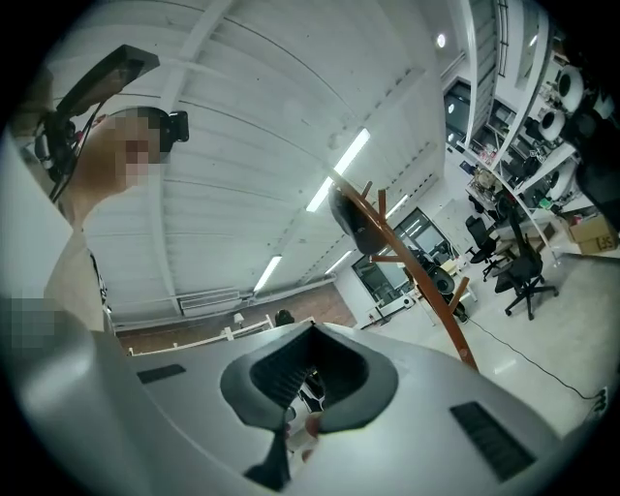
Input: How far would I have to move to get from the stand at x=431, y=286 to pixel x=418, y=200 in a straight line? A rough figure will do. Reply in plain English.
Output: It's about 5.4 m.
Input: Pixel x=409, y=287 vs the stand at x=431, y=286: how much deeper into the scene is the first? A rough figure will do. Reply in plain English.
Output: Roughly 4.3 m.
Input: Is it the case that pixel x=211, y=324 lies farther from the camera than pixel x=239, y=211?
Output: Yes.
Input: Who is nearer to the camera, pixel x=418, y=200 or pixel x=411, y=144? Reply in plain English.
Output: Going with pixel x=411, y=144.
Input: Give the range difference of pixel x=349, y=302 relative to pixel x=332, y=141. A rough figure will do. Reply in plain English.
Output: Roughly 4.4 m farther from the camera.
Input: Can you measure pixel x=211, y=324 to pixel x=349, y=302? A rough figure will do. Reply in plain English.
Output: About 4.7 m.
Input: Length of the straight line joining pixel x=409, y=287 and pixel x=332, y=141? A rough figure will do. Reply in plain English.
Output: It comes to 5.2 m.
